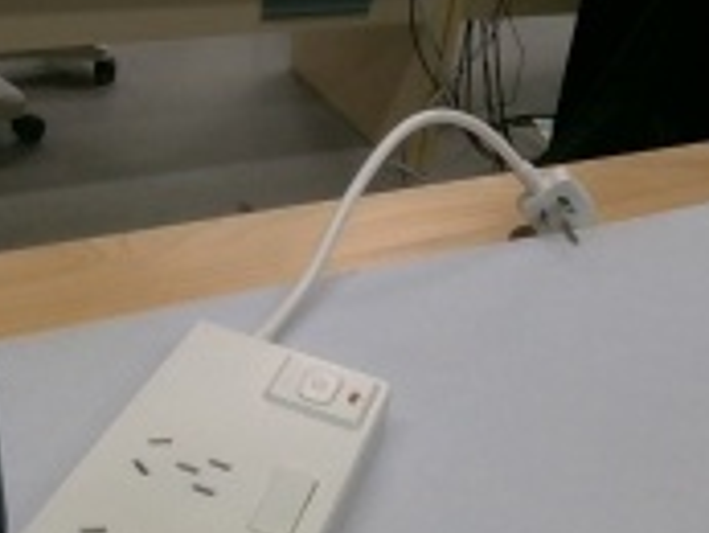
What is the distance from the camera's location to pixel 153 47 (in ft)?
7.244

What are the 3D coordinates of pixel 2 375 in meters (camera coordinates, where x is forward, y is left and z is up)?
(0.351, 0.144, -0.044)

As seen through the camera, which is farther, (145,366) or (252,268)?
(252,268)

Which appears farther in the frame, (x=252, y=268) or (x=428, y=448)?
(x=252, y=268)

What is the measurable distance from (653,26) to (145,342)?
4.164 feet

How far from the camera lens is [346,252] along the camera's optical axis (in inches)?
19.02

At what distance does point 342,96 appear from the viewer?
1.996 meters

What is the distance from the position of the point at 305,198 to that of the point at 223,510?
1.428 meters

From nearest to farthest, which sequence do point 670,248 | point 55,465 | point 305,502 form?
point 305,502 < point 55,465 < point 670,248

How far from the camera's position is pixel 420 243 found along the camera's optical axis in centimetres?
50.4

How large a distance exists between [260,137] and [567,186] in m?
1.429

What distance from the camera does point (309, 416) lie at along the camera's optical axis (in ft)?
1.065

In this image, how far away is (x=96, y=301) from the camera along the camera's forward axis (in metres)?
0.426

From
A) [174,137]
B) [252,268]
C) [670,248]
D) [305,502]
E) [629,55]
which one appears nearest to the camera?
[305,502]

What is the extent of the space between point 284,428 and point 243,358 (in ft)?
0.131

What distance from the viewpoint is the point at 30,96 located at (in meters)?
1.887

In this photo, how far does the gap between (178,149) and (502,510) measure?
5.073ft

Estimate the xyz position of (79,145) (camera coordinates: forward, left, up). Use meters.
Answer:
(1.741, 0.546, 0.238)

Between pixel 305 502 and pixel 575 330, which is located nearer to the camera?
pixel 305 502

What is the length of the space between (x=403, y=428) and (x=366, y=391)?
3.2cm

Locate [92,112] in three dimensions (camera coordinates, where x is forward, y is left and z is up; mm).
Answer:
(1870, 558, 324)

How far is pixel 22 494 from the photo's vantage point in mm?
303

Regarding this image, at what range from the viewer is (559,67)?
1866 millimetres
